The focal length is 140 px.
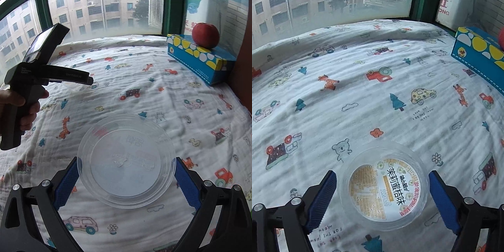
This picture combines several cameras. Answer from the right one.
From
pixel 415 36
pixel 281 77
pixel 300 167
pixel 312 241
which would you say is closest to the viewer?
pixel 312 241

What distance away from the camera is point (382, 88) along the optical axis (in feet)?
0.663

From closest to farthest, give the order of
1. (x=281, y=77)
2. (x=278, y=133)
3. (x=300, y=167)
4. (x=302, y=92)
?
(x=300, y=167)
(x=278, y=133)
(x=302, y=92)
(x=281, y=77)

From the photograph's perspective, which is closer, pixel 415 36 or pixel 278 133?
pixel 278 133

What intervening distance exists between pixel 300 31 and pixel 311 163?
12.96 inches

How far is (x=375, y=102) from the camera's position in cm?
18.5

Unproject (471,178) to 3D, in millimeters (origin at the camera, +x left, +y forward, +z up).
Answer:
(-107, 131, -58)

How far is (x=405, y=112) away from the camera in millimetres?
179

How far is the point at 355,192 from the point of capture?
0.100 meters

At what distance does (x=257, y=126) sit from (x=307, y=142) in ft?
0.320

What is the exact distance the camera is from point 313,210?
63 mm

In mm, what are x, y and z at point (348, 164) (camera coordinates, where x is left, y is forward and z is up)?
(24, 109, -30)

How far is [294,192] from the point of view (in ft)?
0.379

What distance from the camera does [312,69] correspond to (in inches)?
8.94

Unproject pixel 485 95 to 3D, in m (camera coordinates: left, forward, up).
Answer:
(-0.207, 0.217, 0.063)

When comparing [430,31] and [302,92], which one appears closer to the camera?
[302,92]

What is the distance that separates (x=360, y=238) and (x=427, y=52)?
35.2cm

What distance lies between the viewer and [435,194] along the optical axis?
0.291ft

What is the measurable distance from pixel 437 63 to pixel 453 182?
0.233m

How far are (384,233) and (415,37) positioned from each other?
41.6cm

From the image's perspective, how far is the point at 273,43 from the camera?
208 mm

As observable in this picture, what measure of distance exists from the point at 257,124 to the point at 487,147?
0.328 metres

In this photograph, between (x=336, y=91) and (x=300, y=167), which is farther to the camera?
(x=336, y=91)
